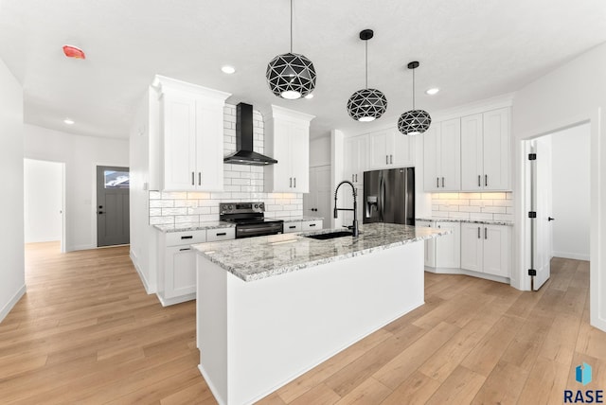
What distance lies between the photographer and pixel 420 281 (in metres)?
3.04

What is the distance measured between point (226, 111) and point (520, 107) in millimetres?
4190

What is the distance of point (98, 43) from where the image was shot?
2.47 meters

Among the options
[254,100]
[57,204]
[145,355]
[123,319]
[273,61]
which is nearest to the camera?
[273,61]

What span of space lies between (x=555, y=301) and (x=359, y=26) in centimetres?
389

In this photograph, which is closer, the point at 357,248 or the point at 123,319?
the point at 357,248

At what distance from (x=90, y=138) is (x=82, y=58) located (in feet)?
15.8

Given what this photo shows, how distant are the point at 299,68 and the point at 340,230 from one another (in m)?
1.67

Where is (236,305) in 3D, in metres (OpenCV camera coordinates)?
(-0.40, 0.61, 1.55)

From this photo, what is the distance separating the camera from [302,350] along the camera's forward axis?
6.18 feet

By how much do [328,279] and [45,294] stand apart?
152 inches

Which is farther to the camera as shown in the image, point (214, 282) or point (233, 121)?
point (233, 121)

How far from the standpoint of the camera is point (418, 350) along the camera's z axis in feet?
7.19

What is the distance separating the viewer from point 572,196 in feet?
17.2

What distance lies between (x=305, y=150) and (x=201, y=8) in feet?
9.53

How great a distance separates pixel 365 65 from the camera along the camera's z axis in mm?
2898

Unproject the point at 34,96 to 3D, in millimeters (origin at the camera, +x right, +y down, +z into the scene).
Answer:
(-3972, -1562, 3852)

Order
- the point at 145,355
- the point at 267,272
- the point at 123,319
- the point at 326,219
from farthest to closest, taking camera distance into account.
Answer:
the point at 326,219 → the point at 123,319 → the point at 145,355 → the point at 267,272

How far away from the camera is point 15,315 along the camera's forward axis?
111 inches

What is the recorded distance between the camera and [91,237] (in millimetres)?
6504

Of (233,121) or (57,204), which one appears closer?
(233,121)

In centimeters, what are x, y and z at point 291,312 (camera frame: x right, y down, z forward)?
(-8, 76, 180)

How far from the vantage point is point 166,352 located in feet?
7.15
